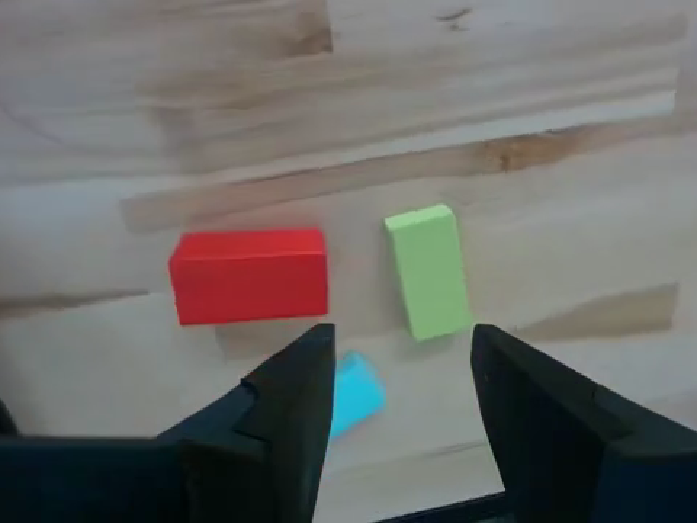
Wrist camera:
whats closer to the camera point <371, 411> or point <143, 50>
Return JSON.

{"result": "point <143, 50>"}

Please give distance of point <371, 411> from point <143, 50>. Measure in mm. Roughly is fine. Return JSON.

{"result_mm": 197}

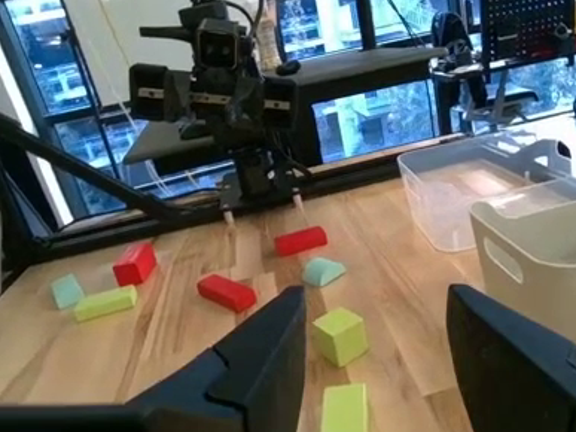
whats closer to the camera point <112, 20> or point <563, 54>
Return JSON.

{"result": "point <563, 54>"}

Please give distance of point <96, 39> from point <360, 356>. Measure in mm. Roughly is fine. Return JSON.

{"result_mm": 3244}

